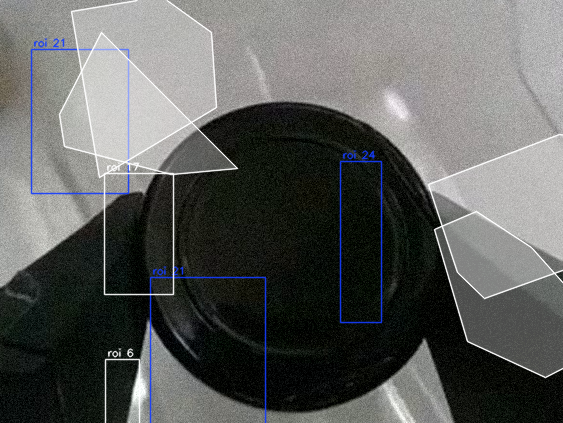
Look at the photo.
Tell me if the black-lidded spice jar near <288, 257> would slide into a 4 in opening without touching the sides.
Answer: Yes
